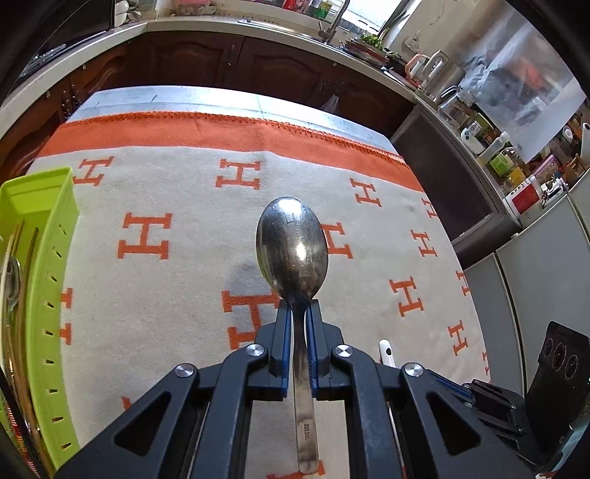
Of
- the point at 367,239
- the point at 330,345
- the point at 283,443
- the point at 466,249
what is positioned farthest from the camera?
the point at 466,249

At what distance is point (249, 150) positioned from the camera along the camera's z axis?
252mm

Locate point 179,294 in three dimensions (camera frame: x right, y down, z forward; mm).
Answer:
(-84, 33, 149)

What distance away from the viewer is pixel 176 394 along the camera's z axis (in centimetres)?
5.2

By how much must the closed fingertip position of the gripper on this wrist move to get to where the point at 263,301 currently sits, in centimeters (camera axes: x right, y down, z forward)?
(-2.4, 0.5, 4.1)

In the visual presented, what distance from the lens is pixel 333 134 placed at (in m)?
0.365

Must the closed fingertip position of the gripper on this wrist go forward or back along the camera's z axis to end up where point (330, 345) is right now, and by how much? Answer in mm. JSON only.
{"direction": "back", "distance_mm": 46}

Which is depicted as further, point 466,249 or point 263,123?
point 466,249

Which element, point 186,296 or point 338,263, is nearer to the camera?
point 186,296

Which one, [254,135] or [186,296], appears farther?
[254,135]

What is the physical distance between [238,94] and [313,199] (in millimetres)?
274

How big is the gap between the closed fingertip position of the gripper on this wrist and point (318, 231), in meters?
0.050

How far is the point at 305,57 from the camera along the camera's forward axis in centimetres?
57.0

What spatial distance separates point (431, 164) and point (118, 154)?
91.5cm

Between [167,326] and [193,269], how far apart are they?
4.9 centimetres

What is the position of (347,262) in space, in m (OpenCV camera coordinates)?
(0.053, 0.013, 0.223)

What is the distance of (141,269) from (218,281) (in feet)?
0.207

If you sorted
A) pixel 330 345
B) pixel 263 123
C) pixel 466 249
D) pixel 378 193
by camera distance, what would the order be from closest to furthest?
pixel 330 345
pixel 263 123
pixel 378 193
pixel 466 249

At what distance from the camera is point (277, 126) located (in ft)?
0.982

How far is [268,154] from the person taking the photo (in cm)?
25.6

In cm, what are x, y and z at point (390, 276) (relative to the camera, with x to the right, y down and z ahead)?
(10.9, 3.0, 23.8)

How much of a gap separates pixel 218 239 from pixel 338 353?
141 millimetres

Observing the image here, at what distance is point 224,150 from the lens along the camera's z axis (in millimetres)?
238

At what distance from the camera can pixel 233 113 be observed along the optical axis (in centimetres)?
29.1

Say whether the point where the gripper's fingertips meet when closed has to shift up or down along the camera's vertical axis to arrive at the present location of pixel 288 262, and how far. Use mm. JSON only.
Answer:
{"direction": "up", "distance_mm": 28}

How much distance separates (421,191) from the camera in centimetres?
38.8

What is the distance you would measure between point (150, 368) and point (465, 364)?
0.360 meters
